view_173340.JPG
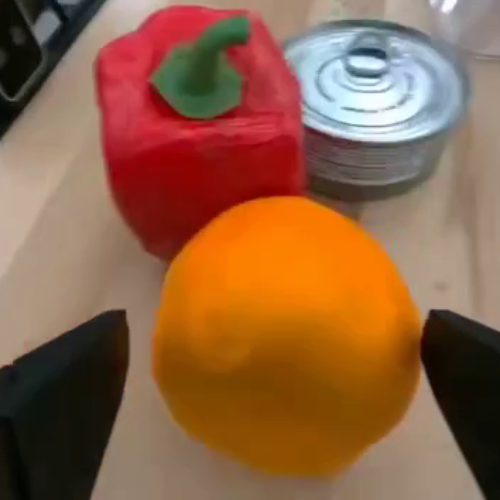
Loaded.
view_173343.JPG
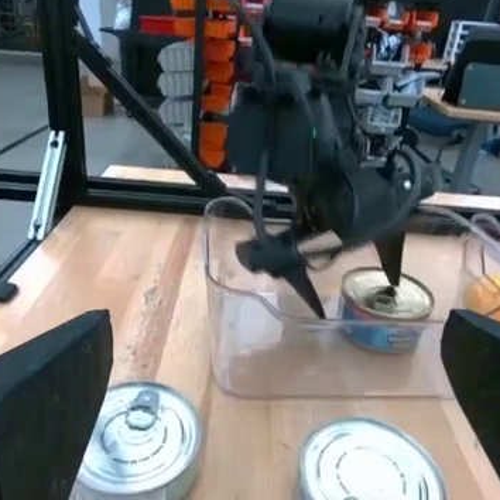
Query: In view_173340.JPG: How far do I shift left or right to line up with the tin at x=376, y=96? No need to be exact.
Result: 2 in right
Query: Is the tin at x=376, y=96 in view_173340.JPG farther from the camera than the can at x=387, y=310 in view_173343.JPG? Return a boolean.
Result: False
